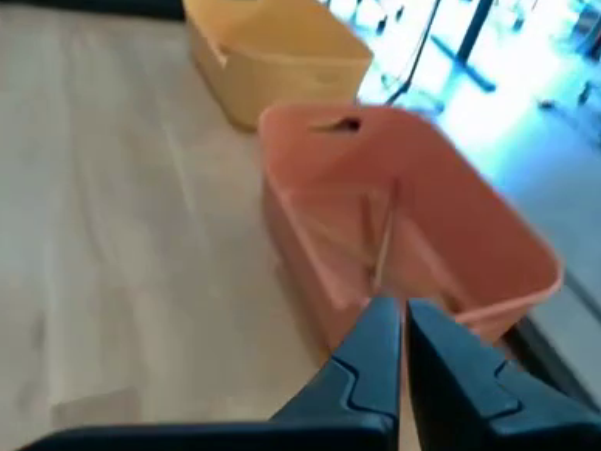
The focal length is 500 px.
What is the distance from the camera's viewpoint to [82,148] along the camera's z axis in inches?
16.06

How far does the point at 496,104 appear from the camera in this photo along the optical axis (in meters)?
2.87

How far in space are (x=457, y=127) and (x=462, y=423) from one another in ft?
8.70

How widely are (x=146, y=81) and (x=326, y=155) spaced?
0.707 feet

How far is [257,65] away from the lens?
1.383 feet

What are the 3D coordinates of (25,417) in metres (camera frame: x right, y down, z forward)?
(-0.127, 0.090, 0.251)

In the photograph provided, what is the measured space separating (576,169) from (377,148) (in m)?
2.51

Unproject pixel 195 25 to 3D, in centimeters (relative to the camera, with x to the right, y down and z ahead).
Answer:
(-9.9, -19.4, 50.2)

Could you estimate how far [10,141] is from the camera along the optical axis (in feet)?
1.30

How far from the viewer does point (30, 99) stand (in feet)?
1.45

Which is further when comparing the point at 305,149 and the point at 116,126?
the point at 116,126

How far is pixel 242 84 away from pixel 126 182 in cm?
13.1

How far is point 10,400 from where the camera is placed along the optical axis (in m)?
0.26

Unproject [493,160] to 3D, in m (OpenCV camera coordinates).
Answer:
(0.948, -0.320, 2.355)

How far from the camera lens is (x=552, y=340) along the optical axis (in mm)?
321

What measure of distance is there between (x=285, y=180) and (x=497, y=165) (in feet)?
7.15

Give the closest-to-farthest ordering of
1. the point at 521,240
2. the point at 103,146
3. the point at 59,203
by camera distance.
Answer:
the point at 521,240 < the point at 59,203 < the point at 103,146

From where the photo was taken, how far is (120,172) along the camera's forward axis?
396 mm

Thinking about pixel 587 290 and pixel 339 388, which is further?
pixel 587 290

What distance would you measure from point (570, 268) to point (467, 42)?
1.97 m

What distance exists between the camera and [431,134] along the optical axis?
1.254 feet

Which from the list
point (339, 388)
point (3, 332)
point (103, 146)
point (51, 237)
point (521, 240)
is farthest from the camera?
point (103, 146)

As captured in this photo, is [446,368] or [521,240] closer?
[446,368]
